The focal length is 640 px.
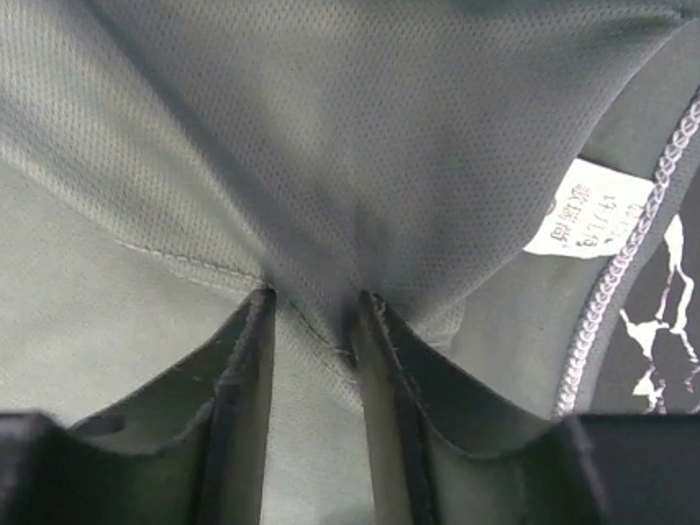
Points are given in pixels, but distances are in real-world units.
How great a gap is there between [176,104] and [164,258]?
1.51 inches

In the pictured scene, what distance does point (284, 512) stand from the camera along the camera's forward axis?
210 mm

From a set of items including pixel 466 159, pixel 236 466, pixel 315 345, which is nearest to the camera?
pixel 236 466

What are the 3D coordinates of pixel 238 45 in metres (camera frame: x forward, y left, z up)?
(0.125, 0.022, 0.043)

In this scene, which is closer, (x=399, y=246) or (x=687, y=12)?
(x=687, y=12)

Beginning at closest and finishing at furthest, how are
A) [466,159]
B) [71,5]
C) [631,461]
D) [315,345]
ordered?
[631,461] < [71,5] < [466,159] < [315,345]

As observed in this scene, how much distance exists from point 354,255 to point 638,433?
116 millimetres

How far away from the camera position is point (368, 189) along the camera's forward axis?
0.466ft

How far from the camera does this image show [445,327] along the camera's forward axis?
168 millimetres

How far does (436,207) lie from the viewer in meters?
0.142

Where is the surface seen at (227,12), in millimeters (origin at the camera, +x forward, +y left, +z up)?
(121, 24, 49)

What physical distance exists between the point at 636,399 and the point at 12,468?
19.1 centimetres

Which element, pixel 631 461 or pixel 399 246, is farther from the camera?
pixel 399 246

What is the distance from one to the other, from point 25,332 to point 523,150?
0.133m

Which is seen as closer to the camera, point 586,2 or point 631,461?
point 631,461

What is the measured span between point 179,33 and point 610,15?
3.28 inches

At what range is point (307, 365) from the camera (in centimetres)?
17.6

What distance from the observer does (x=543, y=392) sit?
0.619 ft

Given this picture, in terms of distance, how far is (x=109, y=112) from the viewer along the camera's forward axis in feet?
0.403

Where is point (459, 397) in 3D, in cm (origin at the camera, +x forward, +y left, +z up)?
(8.7, -1.5, -1.8)

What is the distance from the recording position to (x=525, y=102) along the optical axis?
0.130 metres

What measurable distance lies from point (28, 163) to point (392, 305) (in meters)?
0.086

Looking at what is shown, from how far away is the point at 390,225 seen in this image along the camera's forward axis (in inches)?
5.73
